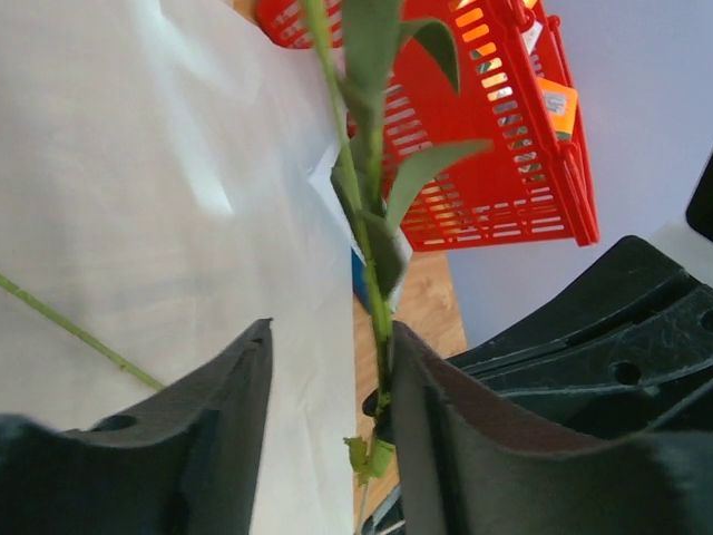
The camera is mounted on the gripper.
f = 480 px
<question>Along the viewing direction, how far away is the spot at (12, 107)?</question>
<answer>26.9 centimetres</answer>
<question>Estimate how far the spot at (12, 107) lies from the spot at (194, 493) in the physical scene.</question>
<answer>30.2 centimetres</answer>
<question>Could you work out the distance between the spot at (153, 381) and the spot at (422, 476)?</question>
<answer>26.9 centimetres</answer>
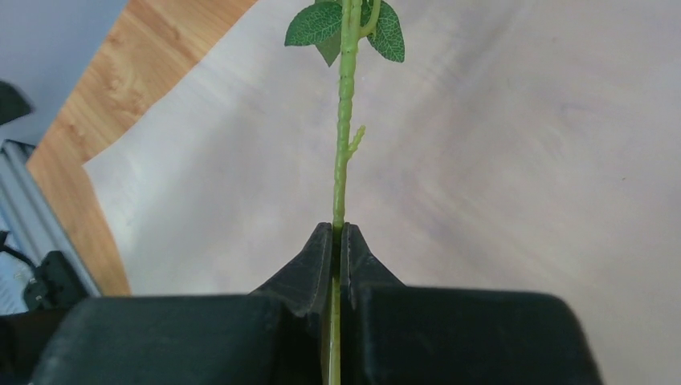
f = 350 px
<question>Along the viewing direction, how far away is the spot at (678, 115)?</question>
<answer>19.1 centimetres</answer>
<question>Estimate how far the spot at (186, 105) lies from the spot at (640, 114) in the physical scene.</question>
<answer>36.3 centimetres</answer>
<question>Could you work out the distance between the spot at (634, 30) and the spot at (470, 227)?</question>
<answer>15.3 centimetres</answer>
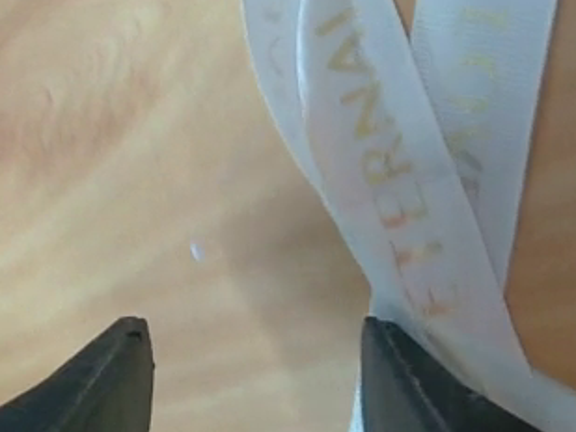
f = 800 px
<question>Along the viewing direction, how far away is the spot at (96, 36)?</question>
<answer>17.9 centimetres</answer>
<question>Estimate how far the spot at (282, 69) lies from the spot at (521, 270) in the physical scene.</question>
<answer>5.6 centimetres</answer>
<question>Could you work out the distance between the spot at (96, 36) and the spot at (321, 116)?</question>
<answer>6.3 centimetres</answer>
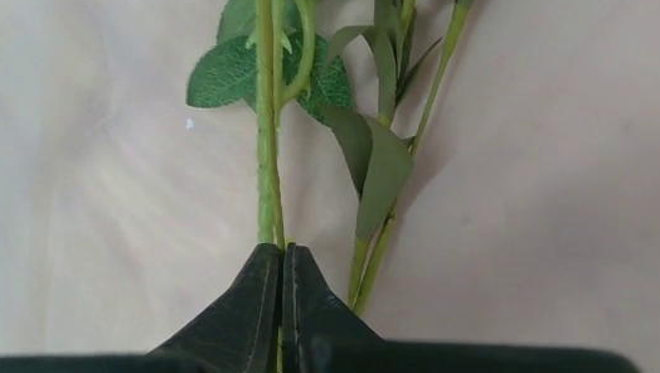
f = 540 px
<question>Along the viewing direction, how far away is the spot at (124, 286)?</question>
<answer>18.6 centimetres</answer>
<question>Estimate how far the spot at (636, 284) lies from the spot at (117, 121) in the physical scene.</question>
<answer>16.9 centimetres</answer>
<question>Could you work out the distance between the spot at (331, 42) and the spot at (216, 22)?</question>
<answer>4.4 centimetres</answer>
